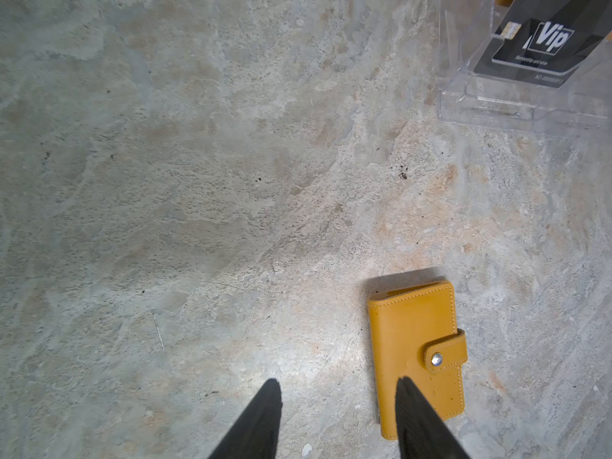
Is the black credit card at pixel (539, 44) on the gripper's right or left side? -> Right
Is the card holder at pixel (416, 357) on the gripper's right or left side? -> Right
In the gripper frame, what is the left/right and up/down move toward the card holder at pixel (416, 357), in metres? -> 0.06 metres right, then 0.08 metres down
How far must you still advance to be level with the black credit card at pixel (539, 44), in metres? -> 0.16 metres
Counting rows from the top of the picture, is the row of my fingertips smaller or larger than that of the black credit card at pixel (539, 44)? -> Larger
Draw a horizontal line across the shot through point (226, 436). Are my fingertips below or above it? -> Above
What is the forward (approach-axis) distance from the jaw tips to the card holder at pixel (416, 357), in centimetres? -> 8 centimetres
